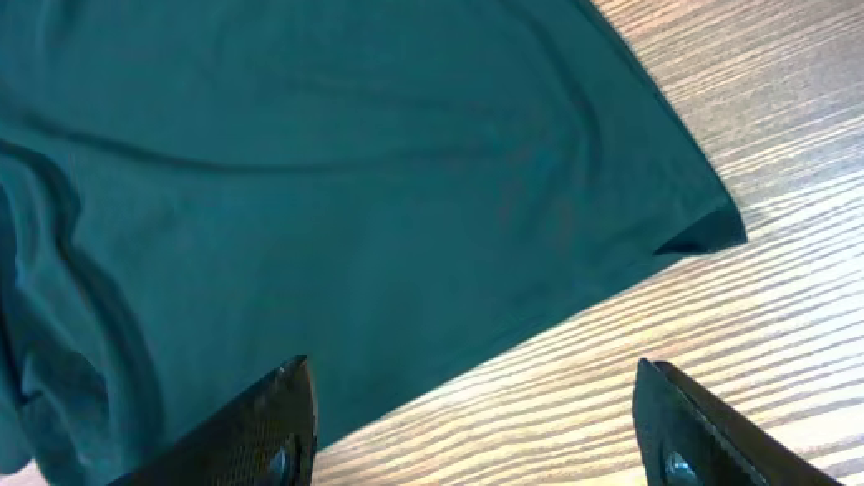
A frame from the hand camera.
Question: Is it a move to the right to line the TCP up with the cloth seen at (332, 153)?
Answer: nope

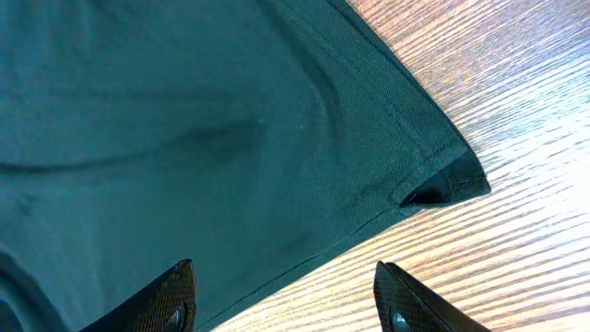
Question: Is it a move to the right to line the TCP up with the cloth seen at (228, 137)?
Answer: nope

